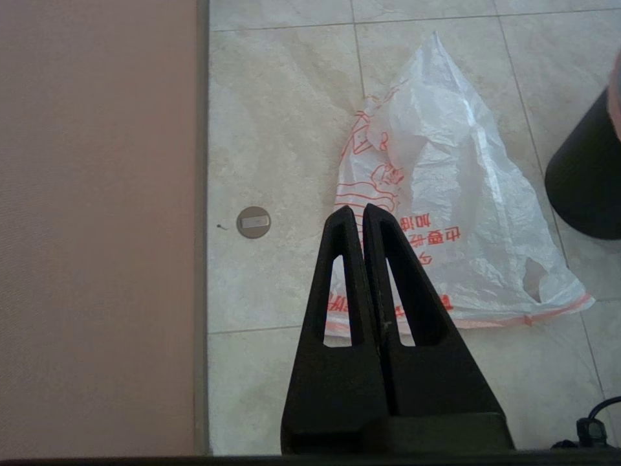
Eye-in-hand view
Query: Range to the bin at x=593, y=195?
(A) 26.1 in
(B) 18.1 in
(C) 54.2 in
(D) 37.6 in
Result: A
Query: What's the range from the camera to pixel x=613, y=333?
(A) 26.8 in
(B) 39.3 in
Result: A
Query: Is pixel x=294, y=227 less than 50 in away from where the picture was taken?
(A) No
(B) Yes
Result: B
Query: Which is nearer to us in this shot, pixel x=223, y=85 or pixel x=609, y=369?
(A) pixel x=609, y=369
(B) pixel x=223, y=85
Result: A
